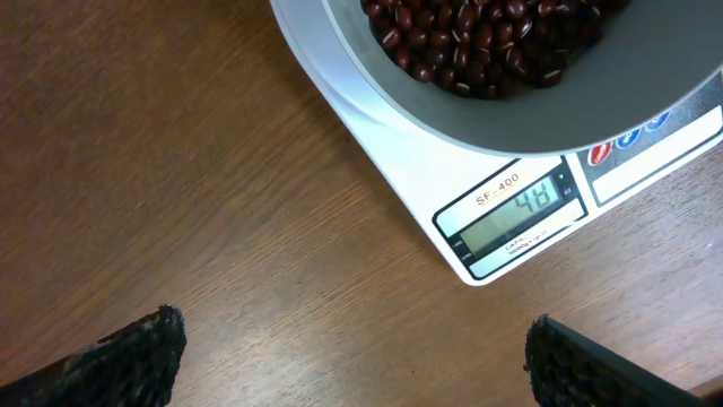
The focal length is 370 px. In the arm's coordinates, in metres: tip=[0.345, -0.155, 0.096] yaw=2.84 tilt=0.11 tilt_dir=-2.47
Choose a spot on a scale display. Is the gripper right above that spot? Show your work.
Scale display: pixel (538, 197)
Spot straight below the gripper: (349, 196)
Offset right in the picture ≈ 0.094 m
Offset up in the picture ≈ 0.005 m
Picture right, in the arm's axes = (cos(yaw), sin(yaw)) = (cos(2.84), sin(2.84)) = (-0.955, 0.297)
Picture up, in the arm's axes = (-sin(yaw), cos(yaw)) = (-0.297, -0.955)
Move = offset right × picture right + offset up × picture up = 0.094 × (-0.955, 0.297) + 0.005 × (-0.297, -0.955) = (-0.091, 0.023) m
Target = tip + move = (0.345, -0.155) + (-0.091, 0.023) = (0.254, -0.132) m
Distance to move = √((-0.091)² + 0.023²) = 0.094 m
Lined up (within 0.02 m)? 0.094 ≥ 0.02, so no
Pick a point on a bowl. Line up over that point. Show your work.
Bowl: pixel (656, 57)
Spot straight below the gripper: (349, 196)
Offset right in the picture ≈ 0.088 m
Offset up in the picture ≈ 0.069 m
Picture right, in the arm's axes = (cos(yaw), sin(yaw)) = (cos(2.84), sin(2.84)) = (-0.955, 0.297)
Picture up, in the arm's axes = (-sin(yaw), cos(yaw)) = (-0.297, -0.955)
Move = offset right × picture right + offset up × picture up = 0.088 × (-0.955, 0.297) + 0.069 × (-0.297, -0.955) = (-0.105, -0.040) m
Target = tip + move = (0.345, -0.155) + (-0.105, -0.040) = (0.240, -0.195) m
Distance to move = √((-0.105)² + (-0.040)²) = 0.112 m
Lined up before the move (within 0.02 m)? 0.112 ≥ 0.02, so no
